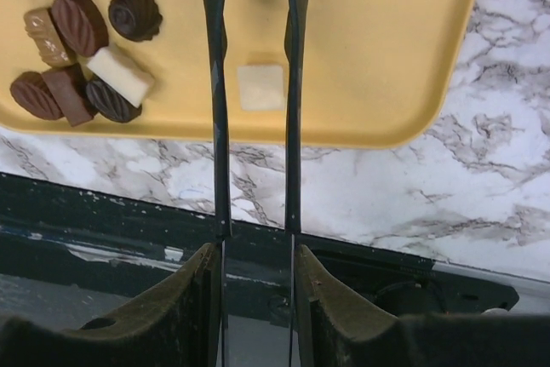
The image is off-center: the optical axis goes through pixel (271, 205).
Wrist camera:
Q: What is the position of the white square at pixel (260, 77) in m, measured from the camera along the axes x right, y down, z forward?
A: (-0.006, -0.075, 0.217)
